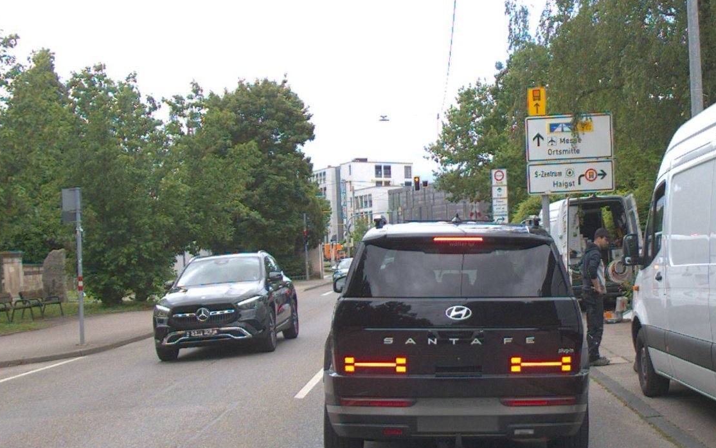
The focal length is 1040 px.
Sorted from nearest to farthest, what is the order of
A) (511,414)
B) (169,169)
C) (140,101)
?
(511,414) < (169,169) < (140,101)

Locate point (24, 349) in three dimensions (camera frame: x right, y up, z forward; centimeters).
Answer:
(-628, -227, 2032)

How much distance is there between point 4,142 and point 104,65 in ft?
32.9

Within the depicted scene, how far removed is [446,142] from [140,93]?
2943 cm

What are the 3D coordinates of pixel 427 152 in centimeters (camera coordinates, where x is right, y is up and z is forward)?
(424, 420, 6394)

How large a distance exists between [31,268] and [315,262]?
3316 centimetres

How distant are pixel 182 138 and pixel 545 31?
15.3m

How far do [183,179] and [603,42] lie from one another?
669 inches

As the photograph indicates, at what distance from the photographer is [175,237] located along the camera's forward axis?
37.0 meters

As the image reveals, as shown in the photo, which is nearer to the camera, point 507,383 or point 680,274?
point 507,383

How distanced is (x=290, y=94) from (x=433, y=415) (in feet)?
188

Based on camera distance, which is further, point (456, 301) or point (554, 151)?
point (554, 151)

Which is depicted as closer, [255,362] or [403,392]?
[403,392]

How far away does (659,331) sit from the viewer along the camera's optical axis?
986cm

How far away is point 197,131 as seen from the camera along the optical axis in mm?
36720

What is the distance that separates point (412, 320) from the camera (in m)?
6.67

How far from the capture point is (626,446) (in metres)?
8.15

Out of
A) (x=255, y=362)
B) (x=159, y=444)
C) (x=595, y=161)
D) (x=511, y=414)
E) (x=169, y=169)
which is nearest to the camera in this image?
(x=511, y=414)

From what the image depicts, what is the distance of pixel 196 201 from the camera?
37.2 meters

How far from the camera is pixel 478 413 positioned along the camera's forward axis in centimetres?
665

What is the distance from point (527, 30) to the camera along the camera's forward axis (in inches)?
968

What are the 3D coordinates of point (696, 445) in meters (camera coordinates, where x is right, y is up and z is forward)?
(2.62, -1.64, 7.81)

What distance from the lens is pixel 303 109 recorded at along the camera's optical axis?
63.1 m
